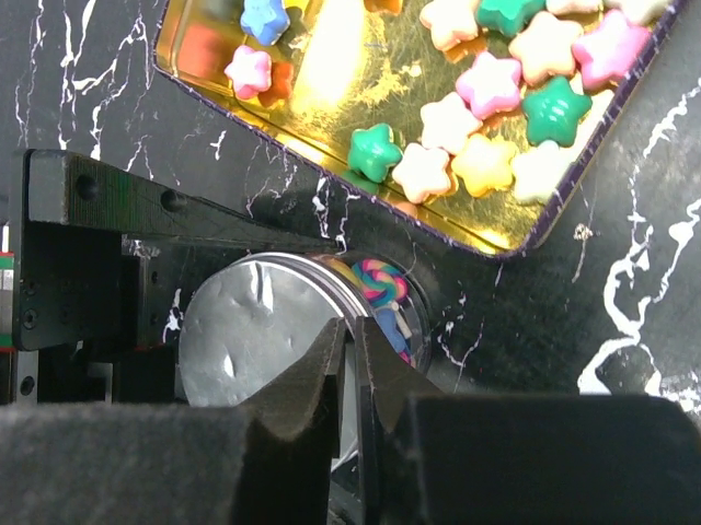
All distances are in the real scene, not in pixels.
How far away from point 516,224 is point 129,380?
0.553ft

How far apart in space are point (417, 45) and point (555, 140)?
7.2 cm

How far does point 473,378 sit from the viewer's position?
0.204m

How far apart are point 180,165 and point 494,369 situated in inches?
7.83

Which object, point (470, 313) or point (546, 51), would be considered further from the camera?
point (470, 313)

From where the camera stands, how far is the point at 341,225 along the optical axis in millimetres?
227

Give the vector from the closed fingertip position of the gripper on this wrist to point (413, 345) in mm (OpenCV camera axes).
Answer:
(27, 14, 52)

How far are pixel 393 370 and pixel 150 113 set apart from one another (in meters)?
0.243

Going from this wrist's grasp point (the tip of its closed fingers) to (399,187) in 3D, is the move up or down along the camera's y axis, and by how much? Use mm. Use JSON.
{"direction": "up", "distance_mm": 53}

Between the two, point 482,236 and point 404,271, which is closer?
point 482,236

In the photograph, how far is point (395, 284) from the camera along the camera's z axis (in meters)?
0.200

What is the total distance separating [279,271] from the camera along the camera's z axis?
0.162 m

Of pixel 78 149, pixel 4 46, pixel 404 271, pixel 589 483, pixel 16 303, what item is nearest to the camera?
pixel 589 483

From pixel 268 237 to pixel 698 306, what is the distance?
162 mm

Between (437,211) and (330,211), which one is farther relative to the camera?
(330,211)

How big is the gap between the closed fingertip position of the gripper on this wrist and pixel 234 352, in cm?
5.1

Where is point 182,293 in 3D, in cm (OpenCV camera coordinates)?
(-9.8, 1.8, 27.8)

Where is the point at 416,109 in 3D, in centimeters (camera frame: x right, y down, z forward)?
(2.8, -6.5, 20.1)

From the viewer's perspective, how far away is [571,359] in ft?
0.610

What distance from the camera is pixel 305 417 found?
7.5 cm

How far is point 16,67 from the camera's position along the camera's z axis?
1.077ft

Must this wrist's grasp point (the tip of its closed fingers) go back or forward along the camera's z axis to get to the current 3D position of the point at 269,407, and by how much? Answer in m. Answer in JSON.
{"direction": "back", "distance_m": 0.070}

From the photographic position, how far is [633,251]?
0.173 m

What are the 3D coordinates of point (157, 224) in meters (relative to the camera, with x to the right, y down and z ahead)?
(-0.068, -0.013, 0.168)

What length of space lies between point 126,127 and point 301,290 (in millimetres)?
195

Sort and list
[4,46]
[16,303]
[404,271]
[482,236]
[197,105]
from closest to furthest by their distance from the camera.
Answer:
[16,303] → [482,236] → [404,271] → [197,105] → [4,46]

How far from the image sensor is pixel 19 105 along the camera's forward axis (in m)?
0.331
